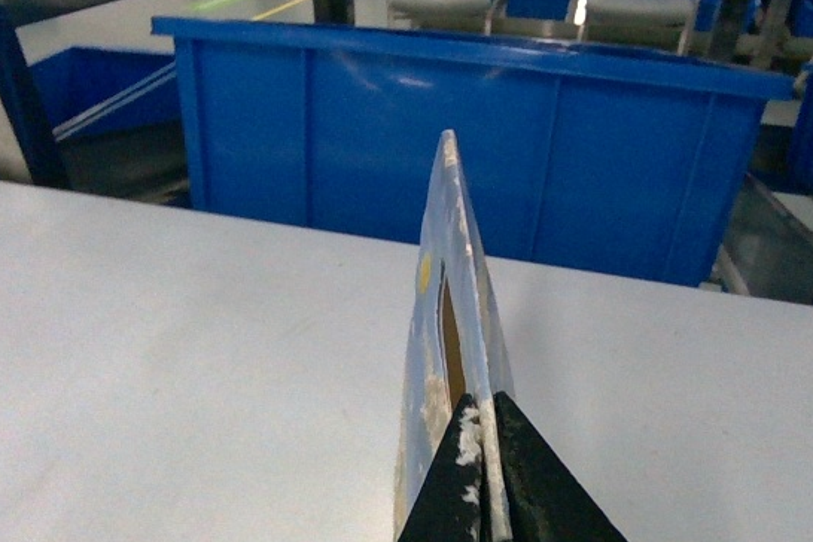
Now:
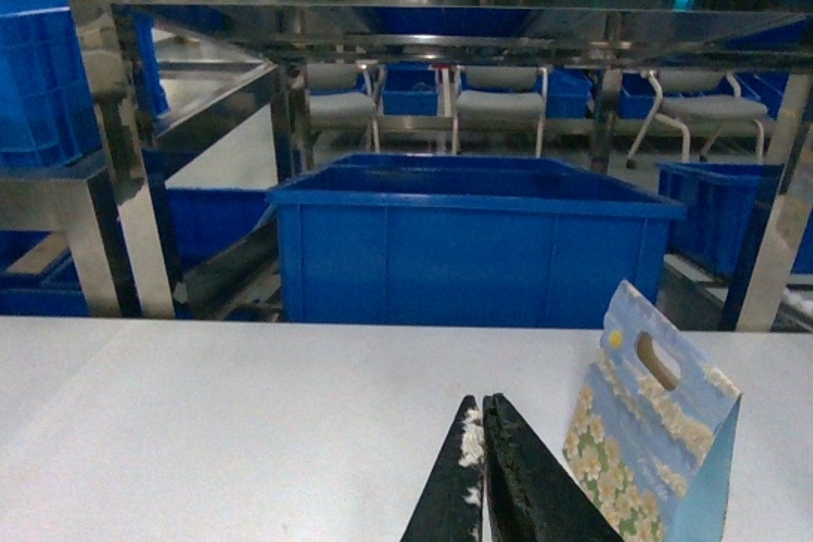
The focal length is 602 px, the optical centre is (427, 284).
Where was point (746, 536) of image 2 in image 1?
out of view
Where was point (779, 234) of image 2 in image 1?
out of view
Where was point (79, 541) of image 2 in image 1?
out of view
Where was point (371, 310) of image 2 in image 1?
[290, 204]
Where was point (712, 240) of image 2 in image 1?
out of view
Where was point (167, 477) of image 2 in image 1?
out of view
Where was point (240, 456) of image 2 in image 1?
out of view
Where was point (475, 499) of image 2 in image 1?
on the gripper
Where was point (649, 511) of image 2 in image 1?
out of view
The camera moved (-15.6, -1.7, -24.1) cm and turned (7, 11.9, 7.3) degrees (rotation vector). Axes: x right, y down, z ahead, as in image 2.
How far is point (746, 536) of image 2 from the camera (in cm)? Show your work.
Same point in image 1: out of view, so can't triangulate
Estimated depth ≈ 41.1 cm
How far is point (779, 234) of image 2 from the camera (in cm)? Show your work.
Same point in image 1: out of view, so can't triangulate
Estimated depth ≈ 59.7 cm
